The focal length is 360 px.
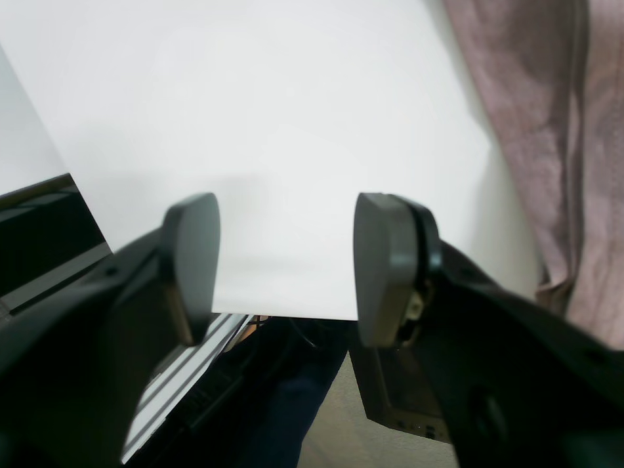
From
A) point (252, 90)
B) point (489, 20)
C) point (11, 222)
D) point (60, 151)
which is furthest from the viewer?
point (11, 222)

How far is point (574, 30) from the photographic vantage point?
124 mm

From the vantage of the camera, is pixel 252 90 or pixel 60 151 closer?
pixel 252 90

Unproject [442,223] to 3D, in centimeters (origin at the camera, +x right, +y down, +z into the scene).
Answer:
(6.3, -0.5, 17.6)

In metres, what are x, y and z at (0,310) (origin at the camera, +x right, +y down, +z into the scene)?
(-0.735, 0.182, 0.798)

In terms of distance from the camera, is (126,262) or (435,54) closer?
(126,262)

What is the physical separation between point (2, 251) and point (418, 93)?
113.3 centimetres

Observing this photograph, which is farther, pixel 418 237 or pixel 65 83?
pixel 65 83

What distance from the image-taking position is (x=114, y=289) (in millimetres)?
71

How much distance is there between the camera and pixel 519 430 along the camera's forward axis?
6.3 centimetres

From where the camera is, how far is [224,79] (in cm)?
19.7

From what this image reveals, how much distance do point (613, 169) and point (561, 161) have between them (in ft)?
0.054

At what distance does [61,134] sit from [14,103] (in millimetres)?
198

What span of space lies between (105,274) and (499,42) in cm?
15.1

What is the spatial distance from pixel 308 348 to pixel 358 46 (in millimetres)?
645

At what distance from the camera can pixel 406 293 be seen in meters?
0.083

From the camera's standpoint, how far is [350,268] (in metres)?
0.214

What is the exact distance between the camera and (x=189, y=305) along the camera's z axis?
0.293 feet

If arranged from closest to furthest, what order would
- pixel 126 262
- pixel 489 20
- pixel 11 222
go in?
pixel 126 262 → pixel 489 20 → pixel 11 222

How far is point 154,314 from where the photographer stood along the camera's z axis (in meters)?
0.081

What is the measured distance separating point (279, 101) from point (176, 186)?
11.0cm

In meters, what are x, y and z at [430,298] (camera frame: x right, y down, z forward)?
(0.027, 0.015, 0.084)

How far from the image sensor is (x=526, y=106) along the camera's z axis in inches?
5.53
